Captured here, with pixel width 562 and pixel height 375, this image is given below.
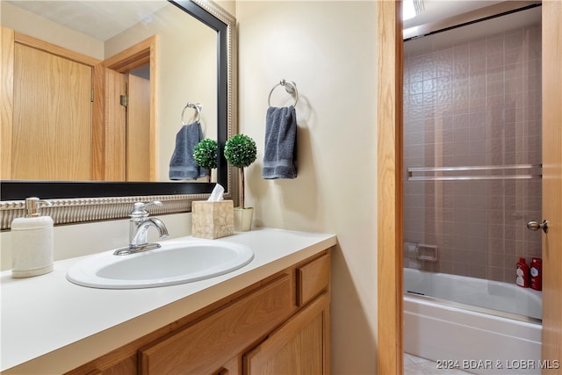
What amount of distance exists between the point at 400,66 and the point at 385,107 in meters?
0.18

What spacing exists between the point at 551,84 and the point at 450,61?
1297 mm

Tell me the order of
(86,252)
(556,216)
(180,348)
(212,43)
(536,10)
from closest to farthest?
(180,348) → (86,252) → (556,216) → (212,43) → (536,10)

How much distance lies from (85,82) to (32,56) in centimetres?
13

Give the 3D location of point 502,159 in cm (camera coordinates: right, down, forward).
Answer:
(166, -21, 198)

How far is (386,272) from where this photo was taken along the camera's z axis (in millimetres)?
997

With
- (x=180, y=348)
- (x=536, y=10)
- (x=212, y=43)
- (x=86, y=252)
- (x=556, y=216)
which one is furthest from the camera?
(x=536, y=10)

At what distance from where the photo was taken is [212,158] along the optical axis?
4.17 feet

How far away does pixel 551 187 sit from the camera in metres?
1.03

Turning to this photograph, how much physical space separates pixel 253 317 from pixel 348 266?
1.76ft

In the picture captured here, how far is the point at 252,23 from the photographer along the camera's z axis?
4.48ft

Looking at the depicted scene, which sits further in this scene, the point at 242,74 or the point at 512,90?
the point at 512,90

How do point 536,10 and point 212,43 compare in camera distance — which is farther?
point 536,10

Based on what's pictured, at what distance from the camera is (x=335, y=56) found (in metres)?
1.12

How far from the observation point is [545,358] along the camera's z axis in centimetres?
116

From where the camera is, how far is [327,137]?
113 cm

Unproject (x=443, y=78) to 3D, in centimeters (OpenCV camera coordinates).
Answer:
(132, -89, 215)

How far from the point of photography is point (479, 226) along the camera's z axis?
6.74ft

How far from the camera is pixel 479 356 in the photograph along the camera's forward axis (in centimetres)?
143

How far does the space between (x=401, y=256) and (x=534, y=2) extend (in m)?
1.93

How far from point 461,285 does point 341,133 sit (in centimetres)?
181

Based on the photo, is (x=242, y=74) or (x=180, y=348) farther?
(x=242, y=74)

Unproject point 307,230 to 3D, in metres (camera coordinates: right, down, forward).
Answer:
(0.12, 0.19, 1.18)
